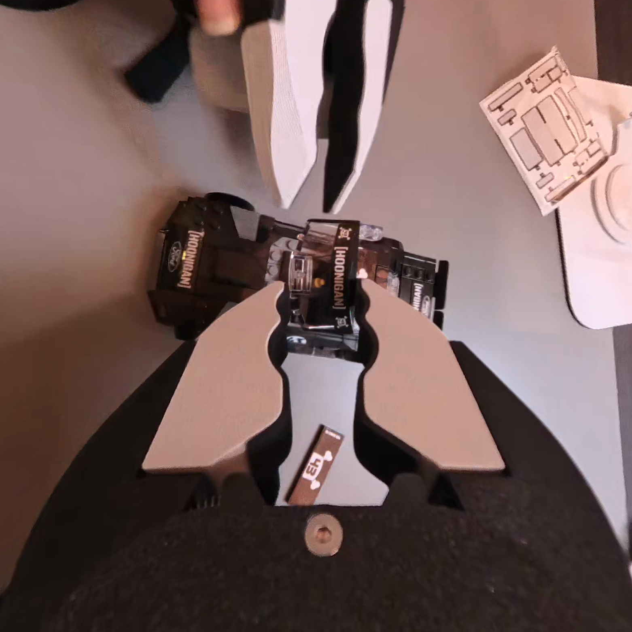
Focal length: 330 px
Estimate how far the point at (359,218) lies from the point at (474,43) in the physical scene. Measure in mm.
roughly 184 mm
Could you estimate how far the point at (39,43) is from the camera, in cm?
Estimated at 16.5 cm.
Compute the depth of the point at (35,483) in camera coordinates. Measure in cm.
I'd say 16.2 cm.
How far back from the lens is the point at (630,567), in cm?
It's 27.2 cm away.
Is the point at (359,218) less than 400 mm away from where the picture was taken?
yes
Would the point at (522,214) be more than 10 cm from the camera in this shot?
yes
